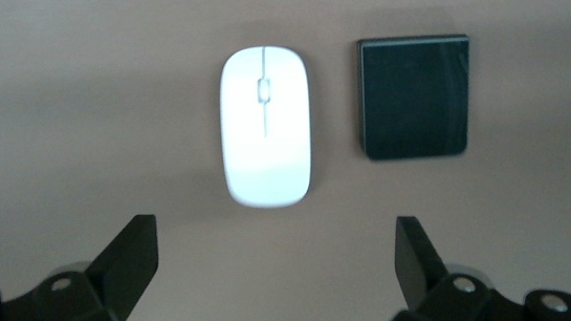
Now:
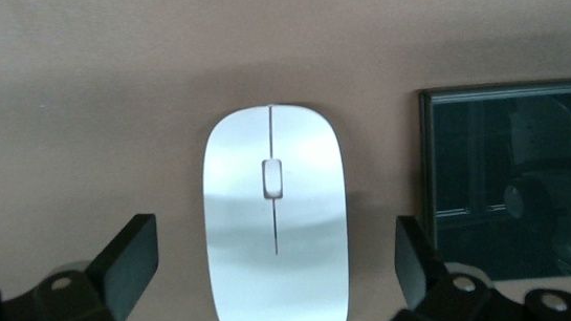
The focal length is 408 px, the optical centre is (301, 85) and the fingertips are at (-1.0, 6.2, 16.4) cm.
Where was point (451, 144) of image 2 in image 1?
[374, 72]
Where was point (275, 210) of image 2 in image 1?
[265, 109]
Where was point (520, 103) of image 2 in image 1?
[417, 47]
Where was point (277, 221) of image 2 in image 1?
[266, 116]
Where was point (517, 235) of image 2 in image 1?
[416, 130]
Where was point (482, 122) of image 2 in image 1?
[394, 58]
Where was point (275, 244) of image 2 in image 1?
[264, 131]
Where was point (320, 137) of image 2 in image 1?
[294, 65]
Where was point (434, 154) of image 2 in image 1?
[363, 79]
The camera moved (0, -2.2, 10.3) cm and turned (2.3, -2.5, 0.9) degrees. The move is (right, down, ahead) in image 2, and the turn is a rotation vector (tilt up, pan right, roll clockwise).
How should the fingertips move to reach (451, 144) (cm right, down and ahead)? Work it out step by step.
In image 1: (374, 72)
Lens distortion: small
Corrected for the turn = (374, 72) rotated by (-2.3, 2.5, -0.9) degrees = (392, 87)
Parallax in x = 392 - 451 = -59 px
Pixels from centre = 392 - 301 = 91 px
Depth = (focal length * move right - pixels from centre * move ahead) / parallax = (408 * 0 - 91 * 10.3) / (-59) = (0 - 937.3) / (-59) = -937.3 / (-59) = 15.9 cm
Right of the camera = (x - centre x) * depth / focal length = (451 - 301) * 15.9 / 408 = 5.8 cm
Down from the camera = (y - centre y) * depth / focal length = (144 - 85) * 15.9 / 408 = 2.3 cm
Offset = (right, down, depth) - fingertips = (5.8, 2.3, 15.9) - (-1.0, 6.2, 16.4) = (6.8, -3.9, -0.5) cm
Is that point where the fingertips would close? no
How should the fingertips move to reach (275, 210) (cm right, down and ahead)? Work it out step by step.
In image 1: (265, 109)
Lens distortion: small
Corrected for the turn = (265, 109) rotated by (-2.3, 2.5, -0.9) degrees = (283, 126)
Parallax in y = 126 - 210 = -84 px
Pixels from centre = 126 - 85 = 41 px
Depth = (focal length * move down - pixels from centre * move ahead) / parallax = (408 * (-2.2) - 41 * 10.3) / (-84) = (-897.6 - 422.3) / (-84) = -1319.9 / (-84) = 15.7 cm
Right of the camera = (x - centre x) * depth / focal length = (275 - 301) * 15.7 / 408 = -1.0 cm
Down from the camera = (y - centre y) * depth / focal length = (210 - 85) * 15.7 / 408 = 4.8 cm
Offset = (right, down, depth) - fingertips = (-1.0, 4.8, 15.7) - (-1.0, 6.2, 16.4) = (0.0, -1.4, -0.7) cm
Is that point where the fingertips would close? maybe
